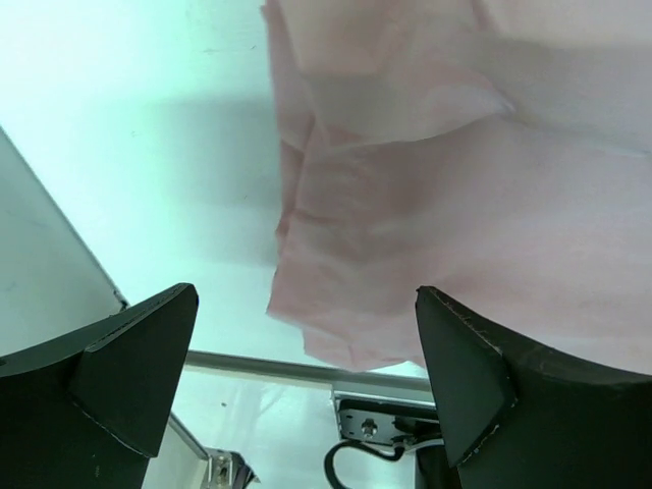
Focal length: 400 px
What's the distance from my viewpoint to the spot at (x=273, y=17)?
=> 5.6 inches
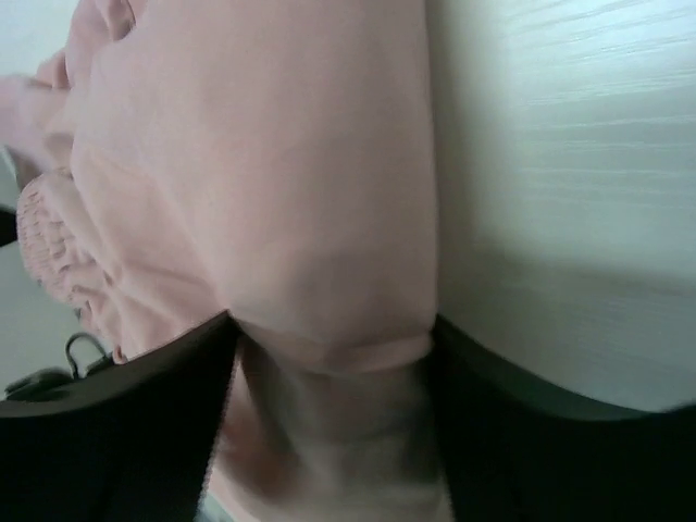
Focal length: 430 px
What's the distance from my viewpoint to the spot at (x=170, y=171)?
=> 5.5 inches
